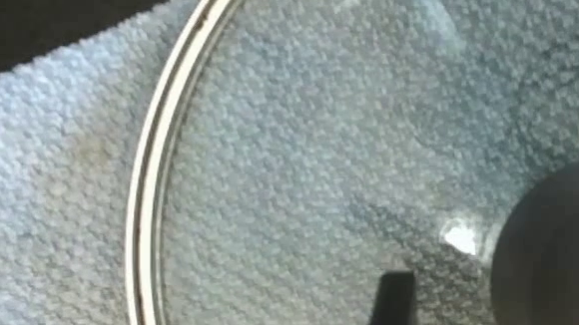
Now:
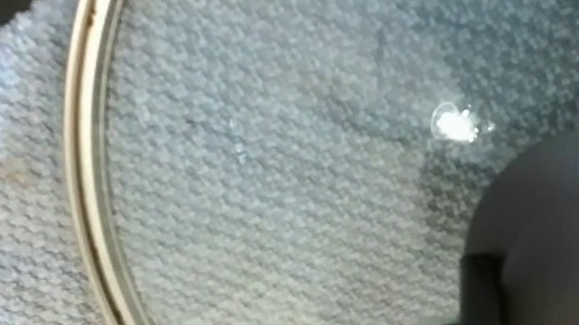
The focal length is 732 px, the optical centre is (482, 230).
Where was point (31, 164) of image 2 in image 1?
[105, 144]
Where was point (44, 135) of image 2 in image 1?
[126, 119]
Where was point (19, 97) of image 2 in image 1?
[116, 80]
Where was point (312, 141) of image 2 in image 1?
[364, 159]
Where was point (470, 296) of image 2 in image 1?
on the gripper
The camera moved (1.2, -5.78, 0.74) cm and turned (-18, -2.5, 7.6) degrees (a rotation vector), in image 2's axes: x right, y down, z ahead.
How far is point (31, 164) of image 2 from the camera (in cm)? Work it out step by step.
Match in image 1: (105, 144)
Lens distortion: small
Without the rotation = (105, 144) rotated by (18, 2.5, -7.6) degrees = (92, -47)
Parallax in y = -47 - 164 = -211 px
Pixels from centre = -47 - 230 = -277 px
Depth = (focal length × move down - pixels from centre × move ahead) / parallax = (732 × (-5.78) - (-277) × 0.74) / (-211) = (-4230.96 - (-204.98)) / (-211) = -4025.98 / (-211) = 19.1 cm
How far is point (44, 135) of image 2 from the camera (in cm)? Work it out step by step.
Match in image 1: (126, 119)
Lens distortion: small
Without the rotation = (126, 119) rotated by (18, 2.5, -7.6) degrees = (106, -78)
Parallax in y = -78 - 135 = -213 px
Pixels from centre = -78 - 230 = -308 px
Depth = (focal length × move down - pixels from centre × move ahead) / parallax = (732 × (-5.78) - (-308) × 0.74) / (-213) = (-4230.96 - (-227.92)) / (-213) = -4003.04 / (-213) = 18.8 cm
